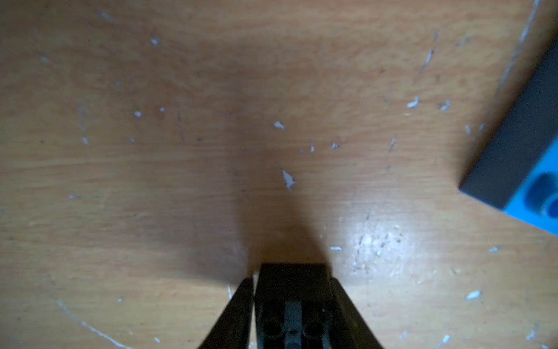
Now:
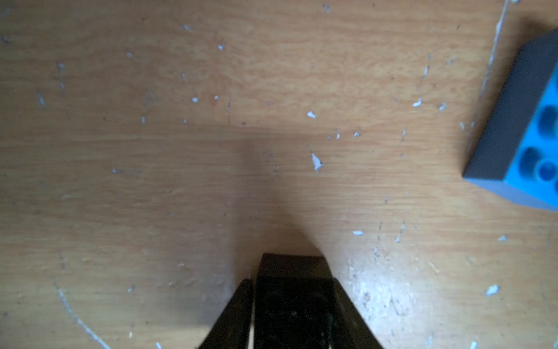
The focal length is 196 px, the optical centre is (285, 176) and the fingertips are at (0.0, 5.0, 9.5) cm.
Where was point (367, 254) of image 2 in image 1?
[345, 267]
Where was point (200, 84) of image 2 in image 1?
[139, 94]
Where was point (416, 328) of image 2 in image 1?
[391, 326]
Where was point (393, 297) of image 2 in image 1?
[371, 302]
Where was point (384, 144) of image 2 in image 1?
[368, 156]
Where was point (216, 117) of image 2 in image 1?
[167, 133]
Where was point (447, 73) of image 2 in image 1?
[458, 58]
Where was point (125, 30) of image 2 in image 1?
[29, 26]
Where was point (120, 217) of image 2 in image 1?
[92, 240]
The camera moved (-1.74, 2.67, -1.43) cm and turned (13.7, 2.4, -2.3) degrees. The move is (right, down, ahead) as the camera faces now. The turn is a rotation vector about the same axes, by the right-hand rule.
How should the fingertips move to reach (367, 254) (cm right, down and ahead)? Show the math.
In image 1: (345, 267)
Lens distortion: small
With the camera's turn undone = (345, 267) rotated by (-13.7, -2.4, 2.3) degrees = (340, 333)
Parallax in y = 333 - 254 = 79 px
Pixels from centre = 333 - 176 = 157 px
Depth = (focal length × move down - pixels from centre × move ahead) / parallax = (196 × 2.67 - 157 × (-1.43)) / 79 = (523.32 - (-224.51)) / 79 = 747.83 / 79 = 9.5 cm
Right of the camera ≈ 4.0 cm
Down from the camera ≈ 3.5 cm
From the fingertips = (right, down, depth) - fingertips = (4.0, 3.5, 9.5) - (0.0, 5.0, 9.5) = (4.0, -1.5, 0.0) cm
Between the fingers? maybe
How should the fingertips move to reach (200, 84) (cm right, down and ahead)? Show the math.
In image 1: (139, 94)
Lens distortion: small
With the camera's turn undone = (139, 94) rotated by (-13.7, -2.4, 2.3) degrees = (139, 138)
Parallax in x = 139 - 200 = -61 px
Pixels from centre = 139 - 285 = -146 px
Depth = (focal length × move right - pixels from centre × move ahead) / parallax = (196 × (-1.74) - (-146) × (-1.43)) / (-61) = (-341.04 - 208.78) / (-61) = -549.82 / (-61) = 9.0 cm
Right of the camera ≈ -3.9 cm
Down from the camera ≈ -4.0 cm
From the fingertips = (right, down, depth) - fingertips = (-3.9, -4.0, 9.0) - (0.0, 5.0, 9.5) = (-3.9, -9.0, -0.5) cm
Between the fingers? no
